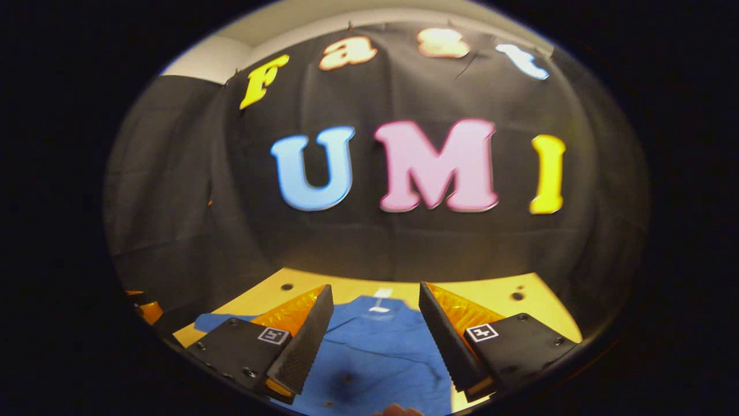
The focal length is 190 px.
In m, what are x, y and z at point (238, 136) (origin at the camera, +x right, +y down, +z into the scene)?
(-0.579, -0.381, 0.583)

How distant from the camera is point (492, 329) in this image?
6.1cm

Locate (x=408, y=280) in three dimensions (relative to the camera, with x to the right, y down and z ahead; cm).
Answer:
(14.6, 29.5, 66.0)

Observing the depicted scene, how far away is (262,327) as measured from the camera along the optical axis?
0.217 feet

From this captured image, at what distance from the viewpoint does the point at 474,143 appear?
1.524 ft

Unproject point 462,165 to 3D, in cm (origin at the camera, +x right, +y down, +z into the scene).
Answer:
(27.9, -16.3, 49.3)

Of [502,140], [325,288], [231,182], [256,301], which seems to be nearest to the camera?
[325,288]

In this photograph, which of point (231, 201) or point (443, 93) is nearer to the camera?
point (443, 93)

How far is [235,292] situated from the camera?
0.704 meters

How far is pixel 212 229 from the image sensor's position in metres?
0.608

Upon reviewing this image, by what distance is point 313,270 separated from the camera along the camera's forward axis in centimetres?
73.3

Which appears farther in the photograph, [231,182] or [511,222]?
[231,182]

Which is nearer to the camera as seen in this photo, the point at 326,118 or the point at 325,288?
the point at 325,288

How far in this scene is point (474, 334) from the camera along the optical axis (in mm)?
61

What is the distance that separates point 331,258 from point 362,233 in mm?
188

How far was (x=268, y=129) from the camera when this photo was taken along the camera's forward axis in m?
0.582

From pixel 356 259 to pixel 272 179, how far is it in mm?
473

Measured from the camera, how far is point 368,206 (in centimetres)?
61.0

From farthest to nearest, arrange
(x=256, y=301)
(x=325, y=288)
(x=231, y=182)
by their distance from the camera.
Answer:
(x=231, y=182)
(x=256, y=301)
(x=325, y=288)

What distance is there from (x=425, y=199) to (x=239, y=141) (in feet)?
2.619

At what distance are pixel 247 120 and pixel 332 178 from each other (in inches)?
20.59

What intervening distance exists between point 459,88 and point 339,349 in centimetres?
92.1

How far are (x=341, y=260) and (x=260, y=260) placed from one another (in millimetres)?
379
